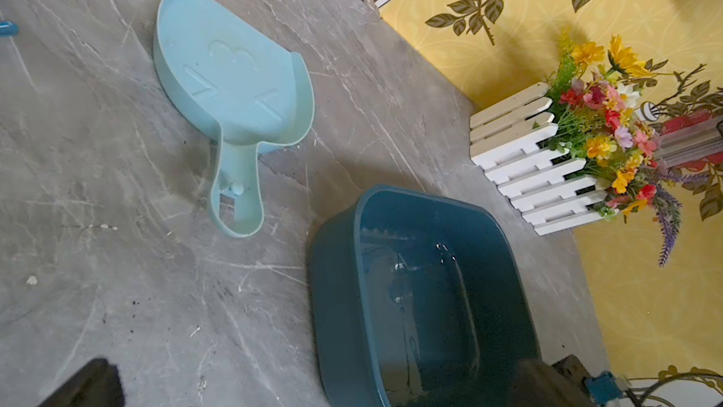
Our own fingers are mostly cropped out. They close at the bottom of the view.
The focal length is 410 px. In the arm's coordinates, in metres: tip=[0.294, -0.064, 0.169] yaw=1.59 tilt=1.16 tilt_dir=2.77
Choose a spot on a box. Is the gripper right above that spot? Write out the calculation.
Box: at (331, 303)
Going straight down, the gripper lands at: (85, 401)
Offset right in the image ≈ 0.141 m
Offset up in the image ≈ 0.059 m
Image right, in the arm's axes = (cos(yaw), sin(yaw)) = (cos(1.59), sin(1.59)) = (-0.019, 1.000)
Image up, in the arm's axes = (-sin(yaw), cos(yaw)) = (-1.000, -0.019)
Move = offset right × image right + offset up × image up = 0.141 × (-0.019, 1.000) + 0.059 × (-1.000, -0.019) = (-0.062, 0.140) m
Target = tip + move = (0.294, -0.064) + (-0.062, 0.140) = (0.232, 0.076) m
Distance to move = √((-0.062)² + 0.140²) = 0.153 m
Lined up (within 0.02 m)? 0.153 ≥ 0.02, so no
